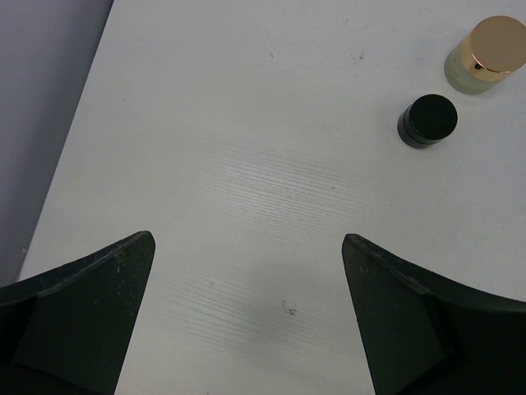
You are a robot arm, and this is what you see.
Q: Sideways bump of the gold lid near (486, 55) with the gripper: leading edge is left or right, camera view?
A: right
Q: Relative to the black jar near (427, 120), is a rightward gripper move in the camera view a move toward or away from it?
A: toward
